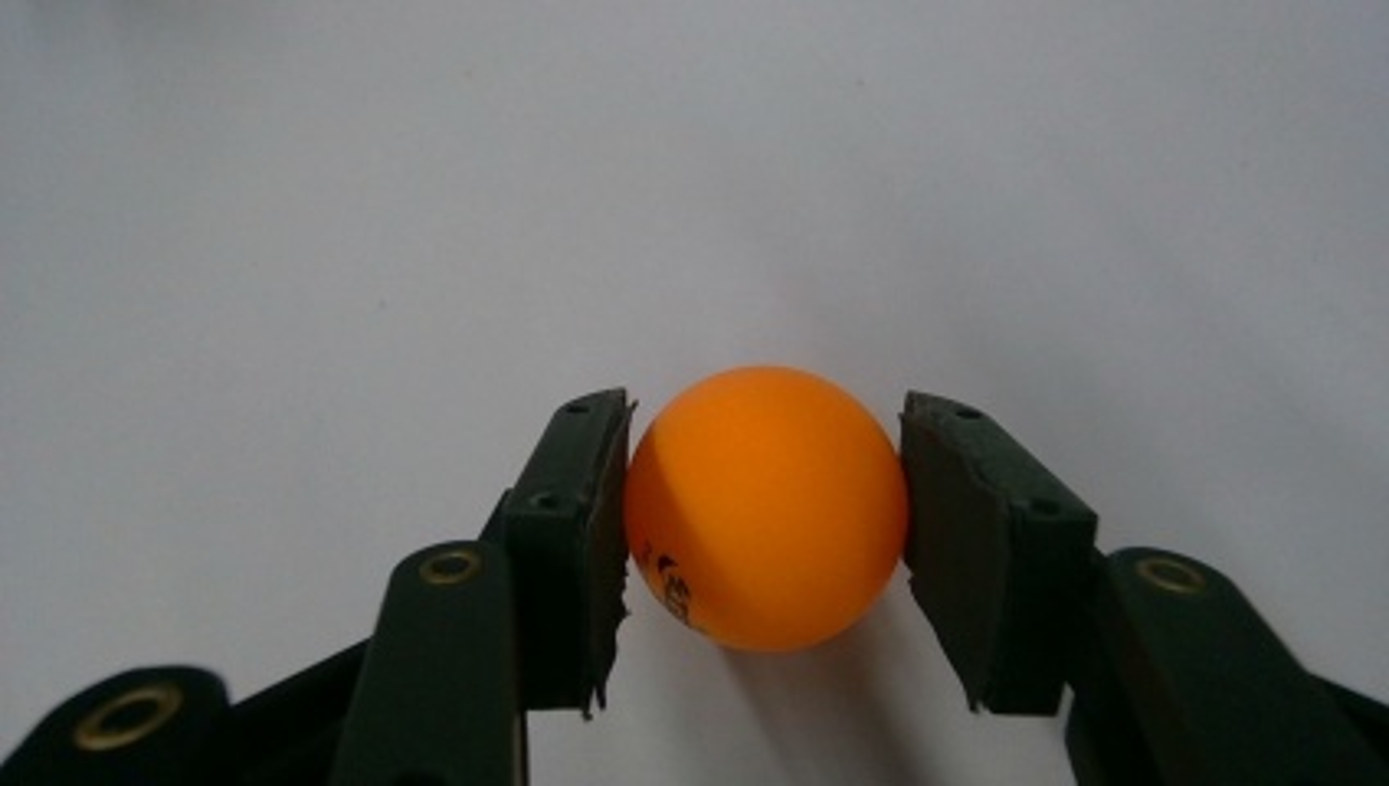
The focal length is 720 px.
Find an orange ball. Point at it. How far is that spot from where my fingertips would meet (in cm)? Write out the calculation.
Where the fingertips would meet: pixel (749, 434), depth ≈ 11.2 cm
Orange ball: pixel (764, 509), depth ≈ 7.4 cm
Forward = object depth - fingertip depth = 7.4 - 11.2 = -3.8 cm
Right of the fingertips ≈ -0.1 cm
Down from the fingertips ≈ 0.5 cm
Straight-line distance = √(forward² + right² + down²) = √((-3.8)² + (-0.1)² + 0.5²) = 3.8 cm
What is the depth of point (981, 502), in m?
0.07
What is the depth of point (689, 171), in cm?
17.2
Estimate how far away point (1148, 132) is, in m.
0.16
